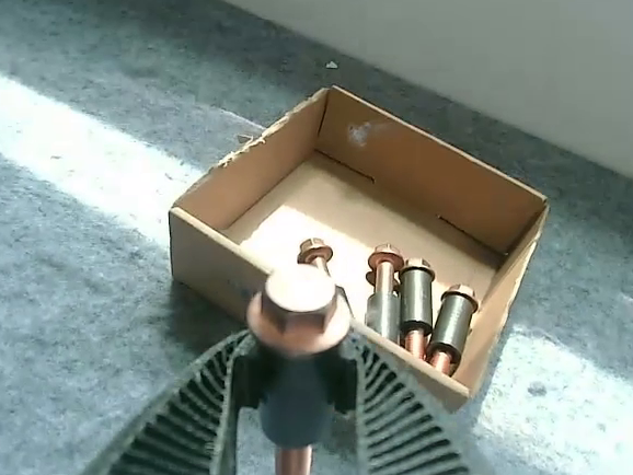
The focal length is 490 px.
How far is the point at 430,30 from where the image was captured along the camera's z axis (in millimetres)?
427

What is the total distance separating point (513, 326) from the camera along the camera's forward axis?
290mm

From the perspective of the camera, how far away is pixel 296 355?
0.10 meters

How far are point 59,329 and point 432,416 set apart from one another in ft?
0.66

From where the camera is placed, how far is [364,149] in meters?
0.33

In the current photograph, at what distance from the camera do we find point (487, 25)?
15.96 inches

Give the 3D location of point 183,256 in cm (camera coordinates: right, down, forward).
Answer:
(-6.5, 0.9, 24.5)

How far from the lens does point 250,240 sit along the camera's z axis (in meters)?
0.29

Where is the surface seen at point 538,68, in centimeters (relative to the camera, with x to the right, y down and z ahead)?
(18.3, -14.0, 40.9)

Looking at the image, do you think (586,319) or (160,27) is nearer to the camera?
(586,319)

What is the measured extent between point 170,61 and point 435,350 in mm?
305

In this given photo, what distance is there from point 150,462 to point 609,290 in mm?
334

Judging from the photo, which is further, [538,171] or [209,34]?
[209,34]

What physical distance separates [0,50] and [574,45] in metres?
0.43

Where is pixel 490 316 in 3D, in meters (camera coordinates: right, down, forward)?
(0.089, 0.041, 0.252)

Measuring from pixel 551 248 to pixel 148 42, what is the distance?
0.35 metres

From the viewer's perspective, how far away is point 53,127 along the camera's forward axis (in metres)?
0.32

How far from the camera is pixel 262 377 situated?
0.11m

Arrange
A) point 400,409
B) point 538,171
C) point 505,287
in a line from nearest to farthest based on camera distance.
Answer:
point 400,409 < point 505,287 < point 538,171

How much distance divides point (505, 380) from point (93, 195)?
25.4cm

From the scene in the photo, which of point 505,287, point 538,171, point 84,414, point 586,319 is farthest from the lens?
point 538,171

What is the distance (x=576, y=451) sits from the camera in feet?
0.80
